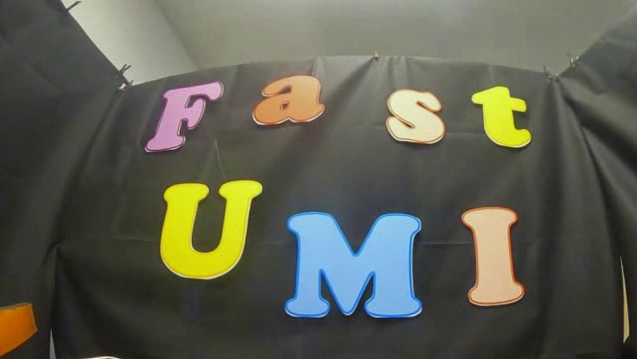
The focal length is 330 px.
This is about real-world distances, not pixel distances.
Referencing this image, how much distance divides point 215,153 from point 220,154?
0.02 m

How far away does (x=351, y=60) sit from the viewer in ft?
3.76

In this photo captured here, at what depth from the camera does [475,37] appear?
6.694ft

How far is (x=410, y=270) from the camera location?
74.3cm

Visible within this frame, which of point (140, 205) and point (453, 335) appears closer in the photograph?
point (453, 335)

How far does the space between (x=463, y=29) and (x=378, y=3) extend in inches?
25.97

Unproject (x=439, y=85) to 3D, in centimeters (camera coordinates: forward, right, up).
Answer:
(104.3, 41.0, 39.7)

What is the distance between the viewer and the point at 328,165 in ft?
3.00

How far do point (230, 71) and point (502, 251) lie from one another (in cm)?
118.1

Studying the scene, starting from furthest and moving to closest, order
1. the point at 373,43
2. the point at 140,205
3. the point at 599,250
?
the point at 373,43 → the point at 140,205 → the point at 599,250

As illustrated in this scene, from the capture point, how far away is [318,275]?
0.77 metres

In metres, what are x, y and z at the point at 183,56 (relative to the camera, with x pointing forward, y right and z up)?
(2.422, -1.193, 1.252)

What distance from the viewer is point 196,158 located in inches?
38.76

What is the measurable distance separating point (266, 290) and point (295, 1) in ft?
7.54

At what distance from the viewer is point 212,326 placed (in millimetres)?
745

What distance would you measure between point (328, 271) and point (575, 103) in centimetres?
110.4

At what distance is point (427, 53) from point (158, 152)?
2.18 metres

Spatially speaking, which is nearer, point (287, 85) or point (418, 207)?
point (418, 207)

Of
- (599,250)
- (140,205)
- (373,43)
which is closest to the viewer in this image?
(599,250)

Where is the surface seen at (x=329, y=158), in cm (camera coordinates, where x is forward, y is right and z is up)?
(92.5, 3.2, 6.9)

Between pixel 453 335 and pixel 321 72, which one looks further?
pixel 321 72

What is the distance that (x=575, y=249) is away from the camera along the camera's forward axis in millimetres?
668

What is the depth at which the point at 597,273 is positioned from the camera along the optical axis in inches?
24.11
